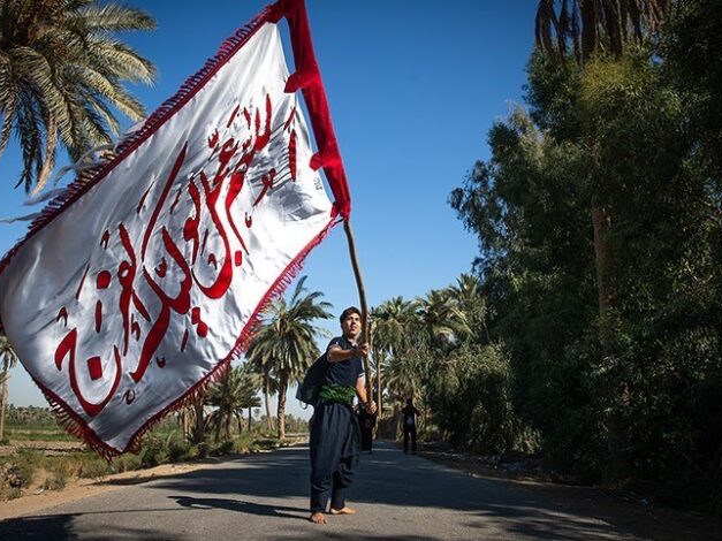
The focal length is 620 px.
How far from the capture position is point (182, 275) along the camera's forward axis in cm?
413

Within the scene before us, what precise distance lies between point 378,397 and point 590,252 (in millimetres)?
41405

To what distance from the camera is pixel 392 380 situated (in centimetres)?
6537

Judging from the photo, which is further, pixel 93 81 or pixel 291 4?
pixel 93 81

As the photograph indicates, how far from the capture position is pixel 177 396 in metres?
3.80

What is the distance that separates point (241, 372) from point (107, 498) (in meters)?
39.3

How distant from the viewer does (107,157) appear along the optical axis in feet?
13.9

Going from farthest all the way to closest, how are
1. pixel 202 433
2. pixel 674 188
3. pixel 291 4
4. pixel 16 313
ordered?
pixel 202 433, pixel 674 188, pixel 291 4, pixel 16 313

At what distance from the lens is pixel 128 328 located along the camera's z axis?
3.93 meters

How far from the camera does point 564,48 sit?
14.0m

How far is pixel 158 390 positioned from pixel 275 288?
1040 mm

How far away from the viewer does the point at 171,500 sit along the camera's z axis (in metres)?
6.88

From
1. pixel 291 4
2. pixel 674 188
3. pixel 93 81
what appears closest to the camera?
pixel 291 4

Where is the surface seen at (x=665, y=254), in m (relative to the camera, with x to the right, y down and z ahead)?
(4.91, -0.25, 10.37)

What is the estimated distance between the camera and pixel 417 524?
5.76 meters

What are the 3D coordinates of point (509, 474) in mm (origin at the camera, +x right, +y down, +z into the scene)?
(3729, 5152, 15954)

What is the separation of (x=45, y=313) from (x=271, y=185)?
1777mm

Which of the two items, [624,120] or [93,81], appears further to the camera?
[93,81]

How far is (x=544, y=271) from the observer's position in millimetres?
16737

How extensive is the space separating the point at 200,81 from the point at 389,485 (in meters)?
6.98

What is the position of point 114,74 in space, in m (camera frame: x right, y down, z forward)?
(-6.51, -5.18, 16.17)

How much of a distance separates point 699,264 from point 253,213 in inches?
343

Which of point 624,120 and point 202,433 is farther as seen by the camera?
point 202,433
